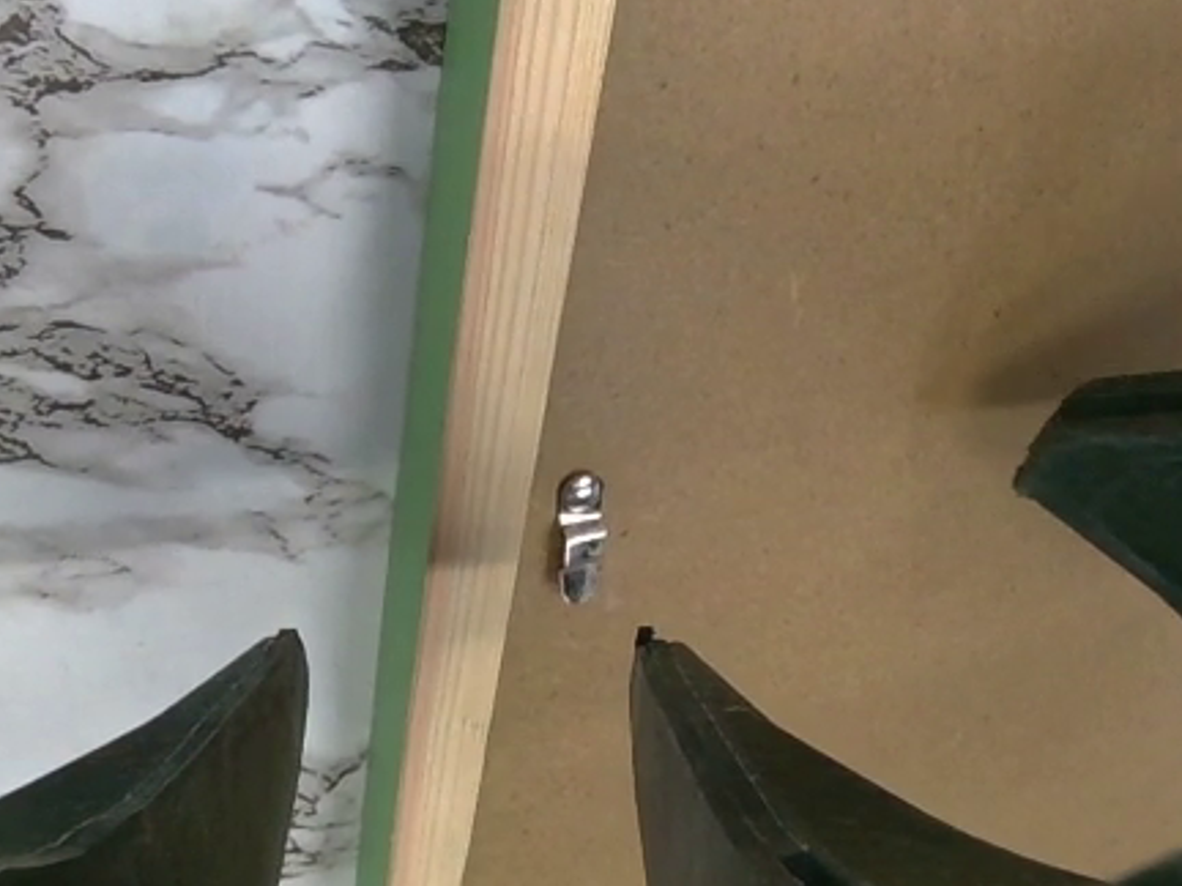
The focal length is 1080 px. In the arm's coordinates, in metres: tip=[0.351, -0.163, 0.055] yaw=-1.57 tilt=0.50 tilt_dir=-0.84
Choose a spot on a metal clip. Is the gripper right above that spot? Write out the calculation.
Metal clip: pixel (584, 531)
Spot straight below the gripper: (432, 592)
Offset right in the image ~ 0.028 m
Offset up in the image ~ 0.002 m
Image right, in the arm's axes = (cos(yaw), sin(yaw)) = (cos(-1.57), sin(-1.57)) = (0.001, -1.000)
Image up, in the arm's axes = (-sin(yaw), cos(yaw)) = (1.000, 0.001)
Move = offset right * image right + offset up * image up = 0.028 * (0.001, -1.000) + 0.002 * (1.000, 0.001) = (0.002, -0.028) m
New position = tip + move = (0.351, -0.163) + (0.002, -0.028) = (0.353, -0.191) m
Length of the move = sqrt(0.002**2 + (-0.028)**2) = 0.028 m
Lined up (within 0.02 m)? 0.028 >= 0.02, so no
